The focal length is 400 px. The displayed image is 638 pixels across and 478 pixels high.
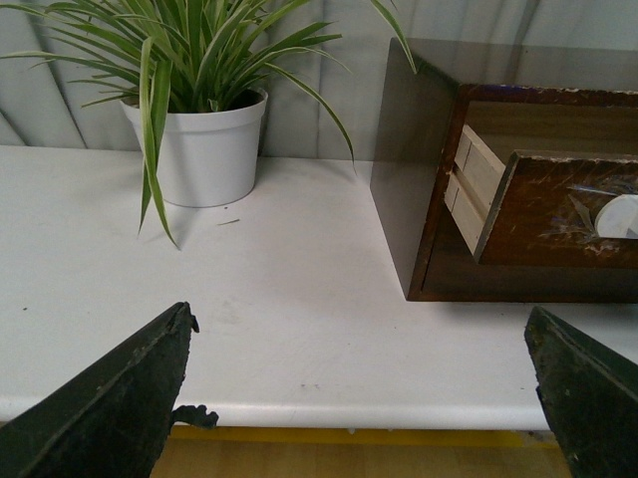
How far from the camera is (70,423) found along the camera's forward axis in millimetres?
60

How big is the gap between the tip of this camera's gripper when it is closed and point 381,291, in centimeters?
30.5

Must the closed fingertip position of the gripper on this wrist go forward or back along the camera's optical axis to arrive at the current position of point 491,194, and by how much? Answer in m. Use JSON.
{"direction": "forward", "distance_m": 0.138}

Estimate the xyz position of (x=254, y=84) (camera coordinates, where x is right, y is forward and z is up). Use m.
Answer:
(-0.092, 0.568, 0.230)

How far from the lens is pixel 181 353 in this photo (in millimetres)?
92

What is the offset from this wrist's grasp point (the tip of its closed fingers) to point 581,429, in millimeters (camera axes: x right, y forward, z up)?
(43, -22, -19)

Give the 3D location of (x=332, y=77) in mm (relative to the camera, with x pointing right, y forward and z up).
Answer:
(20, 580, 245)

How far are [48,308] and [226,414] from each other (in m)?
0.203

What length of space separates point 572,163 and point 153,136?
34.7 centimetres

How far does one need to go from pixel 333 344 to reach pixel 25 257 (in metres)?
0.337

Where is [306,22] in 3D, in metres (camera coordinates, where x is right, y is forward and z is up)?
(-0.017, 0.533, 0.300)

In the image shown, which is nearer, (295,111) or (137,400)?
(137,400)

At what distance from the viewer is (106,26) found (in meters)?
0.445

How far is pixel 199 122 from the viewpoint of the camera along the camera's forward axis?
43.6 centimetres

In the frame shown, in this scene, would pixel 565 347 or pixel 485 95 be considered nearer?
pixel 565 347

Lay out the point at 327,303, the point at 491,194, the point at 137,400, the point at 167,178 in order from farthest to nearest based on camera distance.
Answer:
the point at 167,178 > the point at 327,303 > the point at 491,194 > the point at 137,400

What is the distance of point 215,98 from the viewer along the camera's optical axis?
48.1 centimetres

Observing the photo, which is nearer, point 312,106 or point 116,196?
point 116,196

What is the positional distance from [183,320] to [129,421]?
0.086 feet

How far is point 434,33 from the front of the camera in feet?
1.790

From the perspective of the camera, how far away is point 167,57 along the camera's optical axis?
16.74 inches

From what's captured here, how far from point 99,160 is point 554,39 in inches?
27.53

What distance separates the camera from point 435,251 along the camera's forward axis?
0.351 meters

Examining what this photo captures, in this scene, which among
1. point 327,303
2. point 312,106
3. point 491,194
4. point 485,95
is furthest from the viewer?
point 312,106

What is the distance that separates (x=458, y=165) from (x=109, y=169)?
1.704 feet

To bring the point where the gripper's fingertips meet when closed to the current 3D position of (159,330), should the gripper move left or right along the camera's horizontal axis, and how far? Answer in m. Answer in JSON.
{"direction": "left", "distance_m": 0.044}

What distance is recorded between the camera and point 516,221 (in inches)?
9.24
